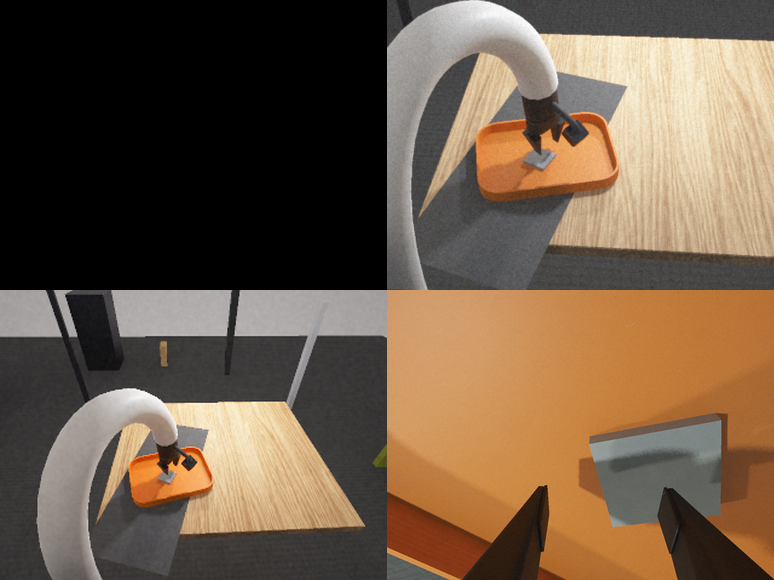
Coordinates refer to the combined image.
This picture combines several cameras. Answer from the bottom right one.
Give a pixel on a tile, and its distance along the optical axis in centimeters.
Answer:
(659, 465), 10.9 centimeters

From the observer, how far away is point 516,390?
0.103m

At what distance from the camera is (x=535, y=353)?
95 mm

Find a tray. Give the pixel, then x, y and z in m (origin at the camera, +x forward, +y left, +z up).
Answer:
[538,406], at (0.106, 0.018, 0.012)

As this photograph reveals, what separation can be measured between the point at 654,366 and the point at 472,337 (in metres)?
0.068

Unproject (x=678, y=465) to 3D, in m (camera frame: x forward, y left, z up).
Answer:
(0.108, -0.042, -0.013)

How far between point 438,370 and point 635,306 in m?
0.079

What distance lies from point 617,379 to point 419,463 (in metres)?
0.105

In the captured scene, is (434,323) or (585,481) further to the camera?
(585,481)

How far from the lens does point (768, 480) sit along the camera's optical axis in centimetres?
11.7

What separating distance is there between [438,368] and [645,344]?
0.264 ft

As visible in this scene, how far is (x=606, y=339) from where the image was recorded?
3.58 inches

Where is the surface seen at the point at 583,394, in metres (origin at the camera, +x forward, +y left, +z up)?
(0.102, -0.001, 0.016)

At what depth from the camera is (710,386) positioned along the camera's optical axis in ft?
0.317

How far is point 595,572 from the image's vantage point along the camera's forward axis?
0.535 ft

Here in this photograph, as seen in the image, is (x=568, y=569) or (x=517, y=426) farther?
(x=568, y=569)

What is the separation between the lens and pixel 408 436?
0.119 m

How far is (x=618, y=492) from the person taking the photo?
0.389ft

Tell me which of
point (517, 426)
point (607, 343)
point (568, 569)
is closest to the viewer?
point (607, 343)
